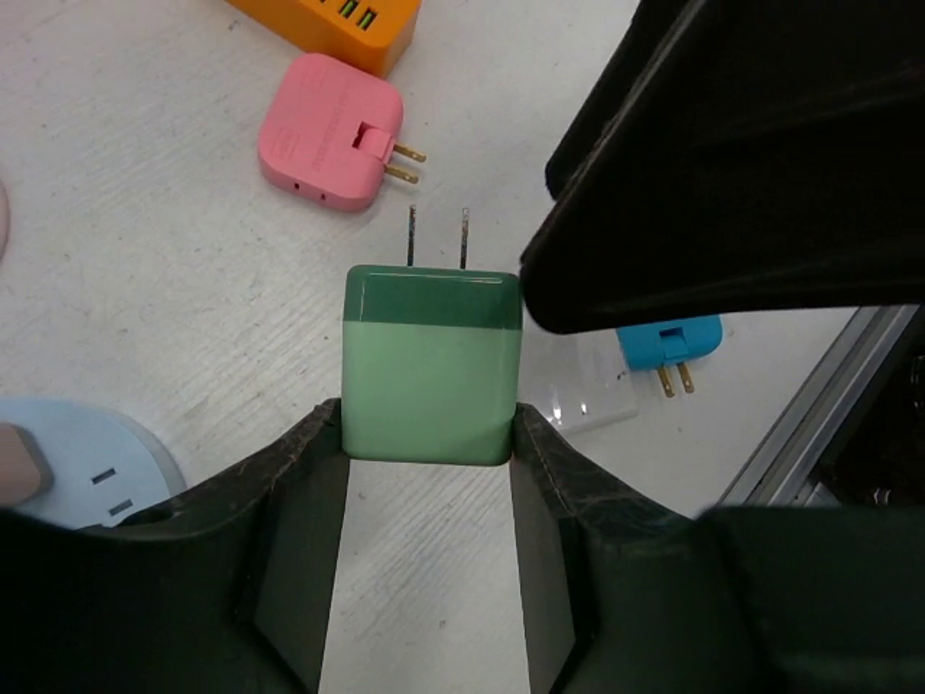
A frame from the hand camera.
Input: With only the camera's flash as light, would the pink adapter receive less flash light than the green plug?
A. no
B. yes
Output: B
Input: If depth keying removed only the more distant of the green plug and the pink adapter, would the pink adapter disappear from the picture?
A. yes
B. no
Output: A
